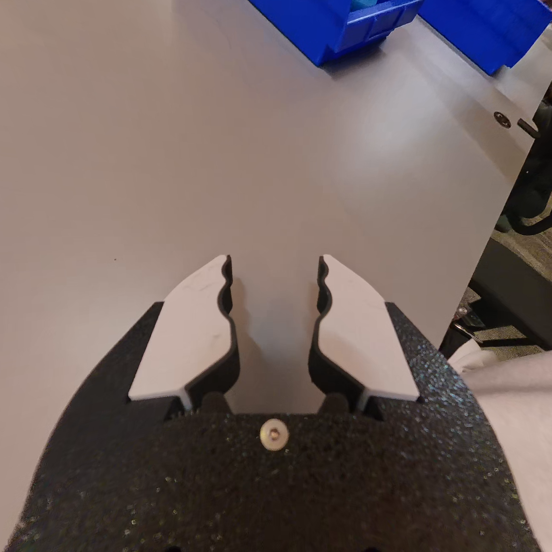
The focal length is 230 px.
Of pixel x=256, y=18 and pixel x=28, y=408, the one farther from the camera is pixel x=256, y=18.
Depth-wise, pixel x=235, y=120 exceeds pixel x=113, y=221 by 0.061 m.
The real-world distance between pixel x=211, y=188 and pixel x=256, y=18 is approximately 0.265 m.
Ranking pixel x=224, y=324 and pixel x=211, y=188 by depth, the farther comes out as pixel x=211, y=188.
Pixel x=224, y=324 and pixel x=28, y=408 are 0.131 m apart.
